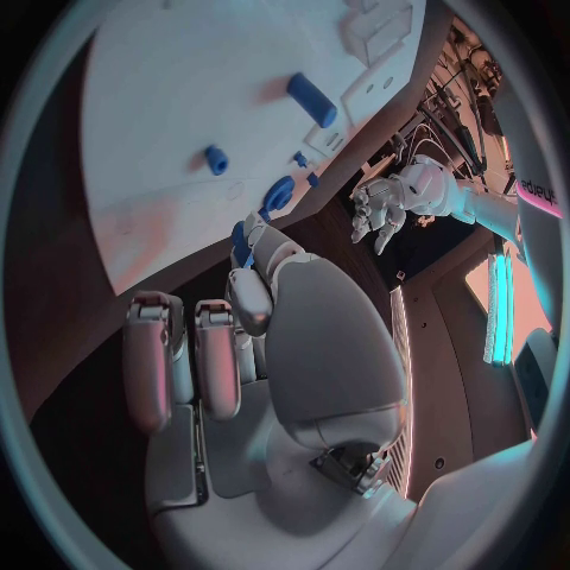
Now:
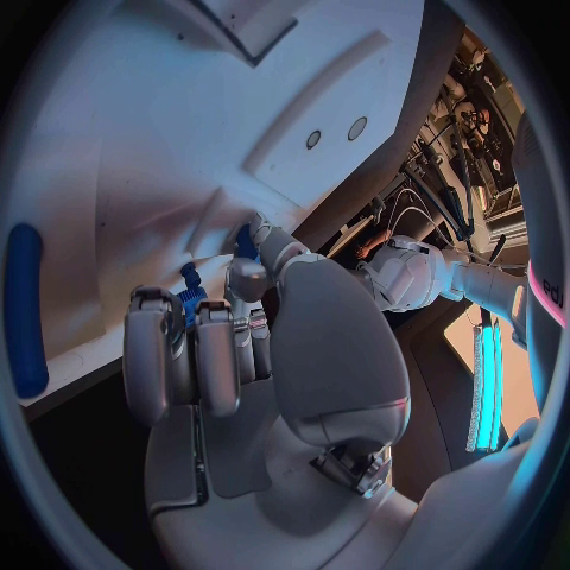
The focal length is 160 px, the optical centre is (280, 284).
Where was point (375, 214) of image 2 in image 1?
[397, 152]
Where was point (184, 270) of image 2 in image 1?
[296, 153]
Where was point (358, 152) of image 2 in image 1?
[386, 95]
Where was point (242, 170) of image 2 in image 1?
[339, 100]
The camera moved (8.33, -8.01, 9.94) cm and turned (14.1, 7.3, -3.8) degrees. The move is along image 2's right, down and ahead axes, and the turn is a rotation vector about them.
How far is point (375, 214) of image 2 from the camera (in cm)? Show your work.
Match in image 1: (397, 152)
Lens distortion: too large to triangulate
Depth by eye ~ 118.6 cm
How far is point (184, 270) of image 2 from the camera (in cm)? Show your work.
Match in image 1: (296, 153)
Lens distortion: too large to triangulate
Depth by eye ~ 11.9 cm
